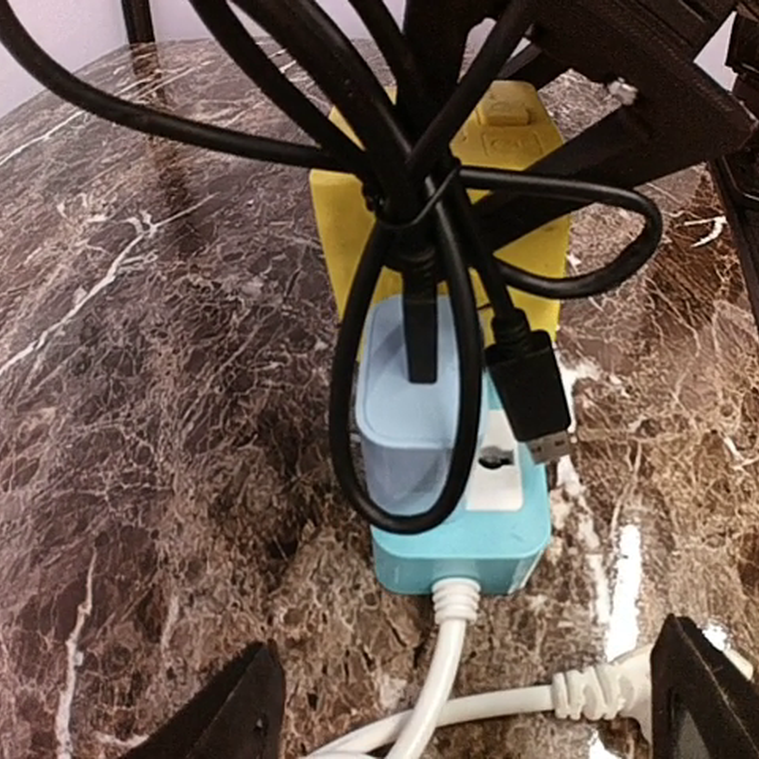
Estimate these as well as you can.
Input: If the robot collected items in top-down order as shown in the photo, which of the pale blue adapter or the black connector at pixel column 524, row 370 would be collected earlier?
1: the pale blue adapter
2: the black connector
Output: 2
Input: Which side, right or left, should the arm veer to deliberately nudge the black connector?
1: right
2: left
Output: 1
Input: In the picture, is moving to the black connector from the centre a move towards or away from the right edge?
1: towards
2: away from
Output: 1
